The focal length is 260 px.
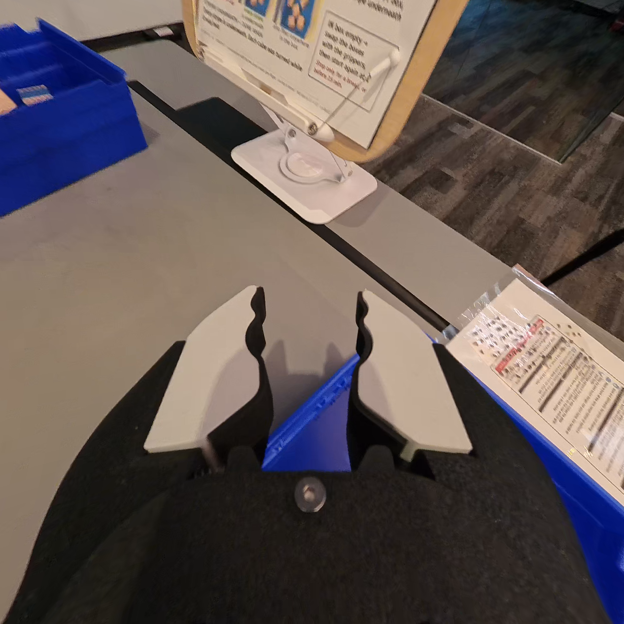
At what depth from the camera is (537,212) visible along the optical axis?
5.333 feet

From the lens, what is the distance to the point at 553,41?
3.245m

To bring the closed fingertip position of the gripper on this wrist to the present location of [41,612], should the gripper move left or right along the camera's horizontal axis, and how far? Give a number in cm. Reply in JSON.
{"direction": "left", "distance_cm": 3.9}

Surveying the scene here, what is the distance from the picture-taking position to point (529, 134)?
82.33 inches

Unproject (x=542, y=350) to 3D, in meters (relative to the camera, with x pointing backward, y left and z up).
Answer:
(-0.339, -0.299, -0.050)

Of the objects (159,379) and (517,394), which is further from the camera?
(517,394)

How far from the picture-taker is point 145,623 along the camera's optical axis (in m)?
0.035

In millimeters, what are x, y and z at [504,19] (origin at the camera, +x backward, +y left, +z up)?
(-3474, -2559, 3879)

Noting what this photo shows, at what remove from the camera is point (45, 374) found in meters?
0.269

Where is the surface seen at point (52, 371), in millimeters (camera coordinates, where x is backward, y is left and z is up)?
(-271, 269, -62)

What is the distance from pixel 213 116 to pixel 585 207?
231.3 cm

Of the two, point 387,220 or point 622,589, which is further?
point 387,220

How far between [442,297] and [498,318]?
0.079 meters

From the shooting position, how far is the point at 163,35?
215.7 centimetres

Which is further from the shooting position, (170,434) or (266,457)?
(266,457)

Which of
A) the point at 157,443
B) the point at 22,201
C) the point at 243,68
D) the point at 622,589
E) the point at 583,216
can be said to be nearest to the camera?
the point at 157,443

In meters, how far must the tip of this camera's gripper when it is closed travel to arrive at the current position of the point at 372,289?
0.233

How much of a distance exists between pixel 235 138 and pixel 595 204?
2393 mm

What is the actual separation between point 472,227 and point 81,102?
5.574 ft

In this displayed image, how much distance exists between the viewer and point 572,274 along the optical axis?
140.2 centimetres

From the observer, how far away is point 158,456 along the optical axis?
5.8cm

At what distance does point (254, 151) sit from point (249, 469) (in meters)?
0.523

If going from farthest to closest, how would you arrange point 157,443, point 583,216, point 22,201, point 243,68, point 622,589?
1. point 583,216
2. point 22,201
3. point 243,68
4. point 622,589
5. point 157,443

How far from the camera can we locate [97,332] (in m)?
0.295

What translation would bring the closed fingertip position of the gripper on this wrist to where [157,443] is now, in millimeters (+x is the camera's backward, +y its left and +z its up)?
(83, 35, -40)

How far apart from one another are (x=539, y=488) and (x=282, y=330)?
10.91 inches

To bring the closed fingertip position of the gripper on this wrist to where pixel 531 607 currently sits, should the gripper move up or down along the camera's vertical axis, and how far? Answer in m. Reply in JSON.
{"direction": "down", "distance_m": 0.052}
